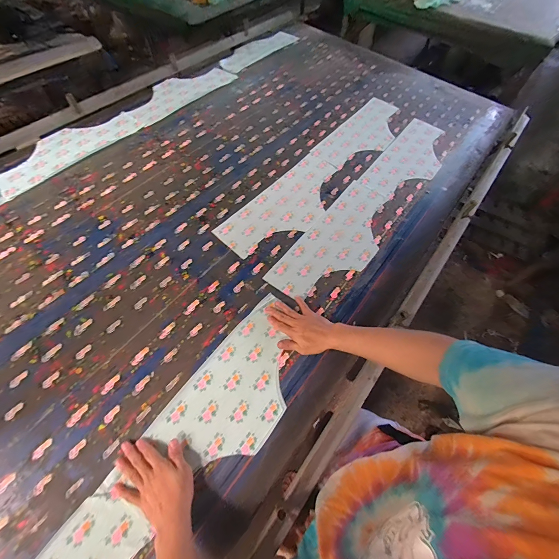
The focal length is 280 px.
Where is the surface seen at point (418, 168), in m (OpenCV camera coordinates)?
(0.480, -0.383, 0.954)

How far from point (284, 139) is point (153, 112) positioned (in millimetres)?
518

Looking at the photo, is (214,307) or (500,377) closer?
(500,377)

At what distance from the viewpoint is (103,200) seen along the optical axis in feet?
2.684

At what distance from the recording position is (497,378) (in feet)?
1.029

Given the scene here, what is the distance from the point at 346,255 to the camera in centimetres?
77.7

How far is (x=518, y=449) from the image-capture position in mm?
239

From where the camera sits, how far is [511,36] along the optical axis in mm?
1527

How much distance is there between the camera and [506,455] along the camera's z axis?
0.804 feet

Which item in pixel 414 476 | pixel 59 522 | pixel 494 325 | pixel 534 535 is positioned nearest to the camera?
pixel 534 535

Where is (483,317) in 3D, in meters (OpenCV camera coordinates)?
(1.200, 0.223, 1.627)

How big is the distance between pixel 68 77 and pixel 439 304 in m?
2.334

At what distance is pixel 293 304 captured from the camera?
690 millimetres

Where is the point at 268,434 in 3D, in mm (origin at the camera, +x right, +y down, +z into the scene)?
(-22, 315, 561)

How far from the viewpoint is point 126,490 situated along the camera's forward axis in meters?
0.498

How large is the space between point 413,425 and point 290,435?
1.086 m

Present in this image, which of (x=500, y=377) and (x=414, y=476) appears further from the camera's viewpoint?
(x=414, y=476)

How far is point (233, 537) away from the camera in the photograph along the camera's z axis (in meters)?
0.480

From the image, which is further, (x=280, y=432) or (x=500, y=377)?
(x=280, y=432)

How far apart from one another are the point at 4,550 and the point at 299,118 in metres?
1.346

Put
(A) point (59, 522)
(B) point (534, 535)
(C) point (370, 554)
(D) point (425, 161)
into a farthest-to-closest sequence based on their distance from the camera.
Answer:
(D) point (425, 161)
(A) point (59, 522)
(C) point (370, 554)
(B) point (534, 535)

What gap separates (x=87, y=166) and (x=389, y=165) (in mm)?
1002

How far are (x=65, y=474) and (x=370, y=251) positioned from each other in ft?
2.743
